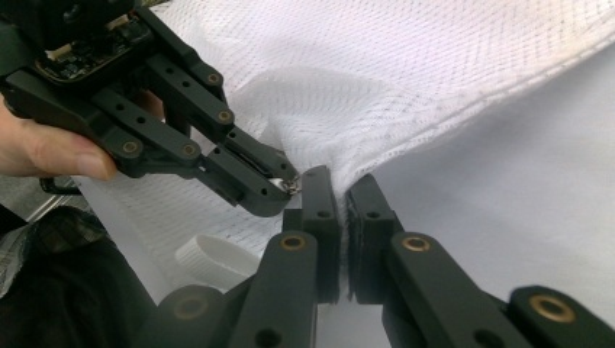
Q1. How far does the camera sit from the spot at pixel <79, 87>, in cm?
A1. 13.1cm

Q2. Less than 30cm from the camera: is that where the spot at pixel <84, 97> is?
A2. yes

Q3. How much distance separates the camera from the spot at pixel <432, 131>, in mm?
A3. 122mm

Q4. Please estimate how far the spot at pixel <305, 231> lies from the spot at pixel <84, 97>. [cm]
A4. 12.1cm

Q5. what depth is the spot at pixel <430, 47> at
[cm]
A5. 21.6cm

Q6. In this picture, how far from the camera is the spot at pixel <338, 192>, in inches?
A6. 3.7in

